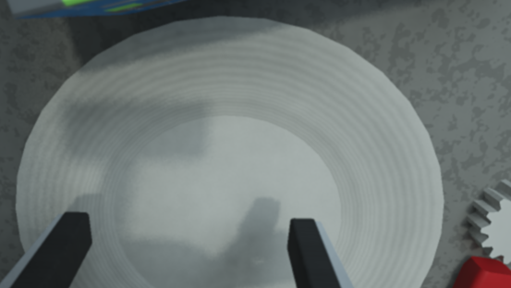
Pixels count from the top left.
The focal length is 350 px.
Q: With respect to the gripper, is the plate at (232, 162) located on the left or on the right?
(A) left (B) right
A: (B)
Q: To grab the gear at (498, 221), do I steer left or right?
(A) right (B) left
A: (A)
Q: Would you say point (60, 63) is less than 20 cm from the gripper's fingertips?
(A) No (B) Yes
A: (B)
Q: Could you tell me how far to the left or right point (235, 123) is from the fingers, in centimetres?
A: Right by 1.8 cm
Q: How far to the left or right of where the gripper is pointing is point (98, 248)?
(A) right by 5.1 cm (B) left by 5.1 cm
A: (B)
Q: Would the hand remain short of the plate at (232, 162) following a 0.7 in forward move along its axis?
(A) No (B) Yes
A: (B)
